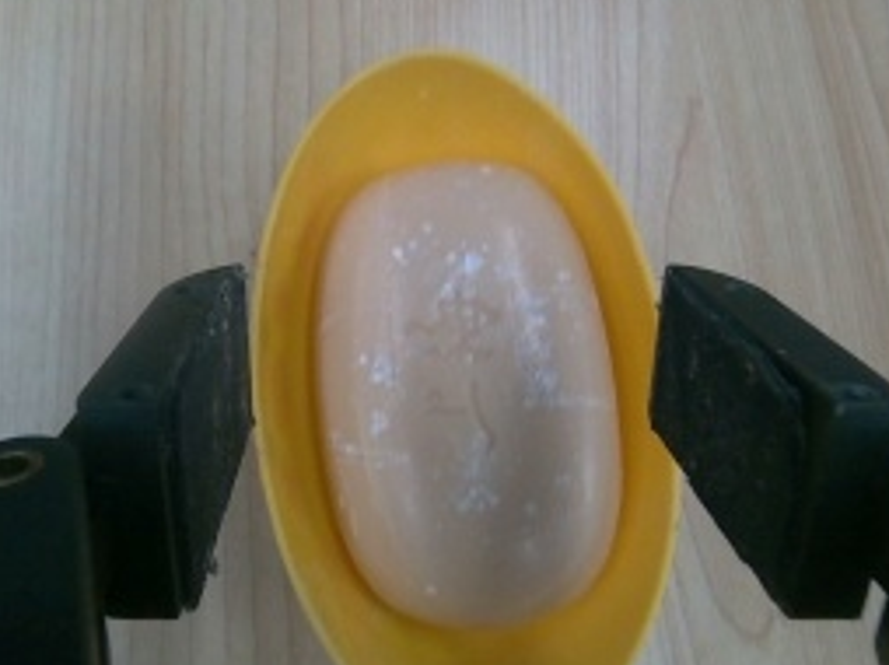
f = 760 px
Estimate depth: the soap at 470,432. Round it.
5 inches
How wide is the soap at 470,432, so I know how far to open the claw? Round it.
2 inches
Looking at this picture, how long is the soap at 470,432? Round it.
3 inches
